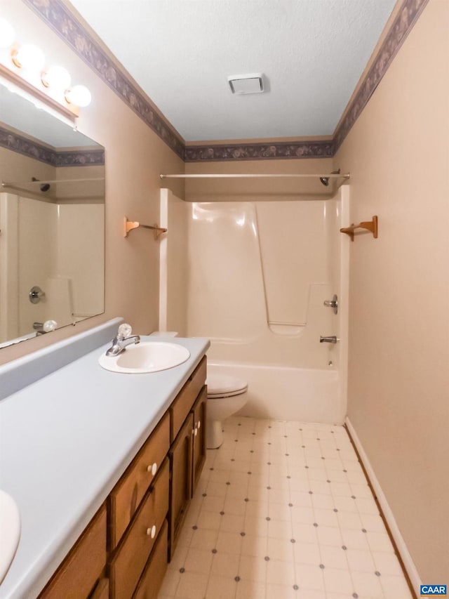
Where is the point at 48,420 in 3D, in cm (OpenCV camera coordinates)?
(-46, 31, 85)

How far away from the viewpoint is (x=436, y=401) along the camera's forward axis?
107 cm

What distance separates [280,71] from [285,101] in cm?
36

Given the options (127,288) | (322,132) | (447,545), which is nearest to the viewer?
(447,545)

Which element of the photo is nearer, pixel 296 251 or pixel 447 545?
pixel 447 545

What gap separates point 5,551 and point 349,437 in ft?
7.18

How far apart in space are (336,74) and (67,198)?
1.63m

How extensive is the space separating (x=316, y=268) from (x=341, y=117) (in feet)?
3.80

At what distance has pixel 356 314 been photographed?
211 cm

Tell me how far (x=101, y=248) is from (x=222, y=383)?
1105mm

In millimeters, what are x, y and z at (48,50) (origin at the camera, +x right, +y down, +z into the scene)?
(-667, -943, 1242)

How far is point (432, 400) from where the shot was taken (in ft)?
3.61

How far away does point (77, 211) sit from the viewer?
1442 mm

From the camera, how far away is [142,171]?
2090 mm

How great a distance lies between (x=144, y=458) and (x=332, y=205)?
2408 mm

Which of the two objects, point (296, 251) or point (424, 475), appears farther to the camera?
point (296, 251)

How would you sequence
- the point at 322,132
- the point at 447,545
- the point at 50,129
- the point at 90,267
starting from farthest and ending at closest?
the point at 322,132 → the point at 90,267 → the point at 50,129 → the point at 447,545

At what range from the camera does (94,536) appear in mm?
646

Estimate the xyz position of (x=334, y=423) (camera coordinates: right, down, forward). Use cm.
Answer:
(80, 90, 238)

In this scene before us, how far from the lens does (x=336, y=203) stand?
2518 mm

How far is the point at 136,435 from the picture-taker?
0.80m

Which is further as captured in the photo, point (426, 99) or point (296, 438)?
point (296, 438)

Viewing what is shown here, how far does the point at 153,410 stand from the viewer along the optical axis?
923 millimetres
